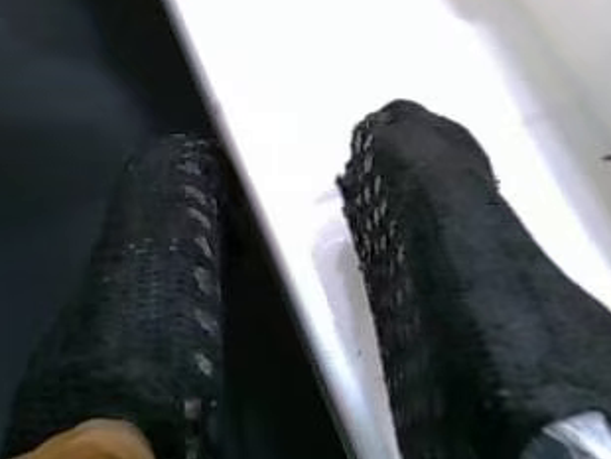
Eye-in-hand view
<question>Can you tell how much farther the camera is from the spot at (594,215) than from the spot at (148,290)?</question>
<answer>7 centimetres</answer>
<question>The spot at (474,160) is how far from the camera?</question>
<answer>8 centimetres</answer>
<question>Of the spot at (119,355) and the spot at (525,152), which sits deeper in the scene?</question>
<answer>the spot at (525,152)</answer>
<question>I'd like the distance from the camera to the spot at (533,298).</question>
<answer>6 centimetres</answer>
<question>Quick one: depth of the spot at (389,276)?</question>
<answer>7 centimetres</answer>
